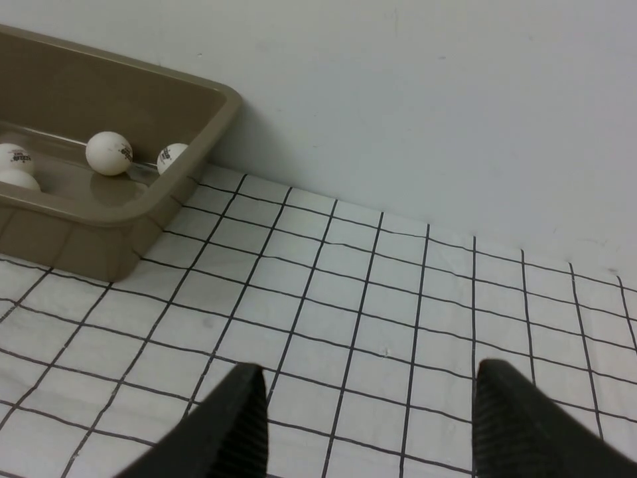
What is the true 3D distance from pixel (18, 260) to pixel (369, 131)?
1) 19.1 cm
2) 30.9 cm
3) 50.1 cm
2
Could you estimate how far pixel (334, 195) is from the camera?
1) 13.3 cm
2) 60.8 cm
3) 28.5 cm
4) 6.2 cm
2
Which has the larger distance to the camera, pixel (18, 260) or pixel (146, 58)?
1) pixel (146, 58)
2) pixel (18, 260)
1
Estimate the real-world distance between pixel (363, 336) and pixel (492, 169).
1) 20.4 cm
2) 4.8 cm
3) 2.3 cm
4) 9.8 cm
1
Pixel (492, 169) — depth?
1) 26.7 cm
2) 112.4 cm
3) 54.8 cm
3
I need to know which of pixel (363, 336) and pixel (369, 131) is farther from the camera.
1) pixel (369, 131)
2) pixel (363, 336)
1
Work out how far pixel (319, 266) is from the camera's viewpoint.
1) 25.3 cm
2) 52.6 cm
2
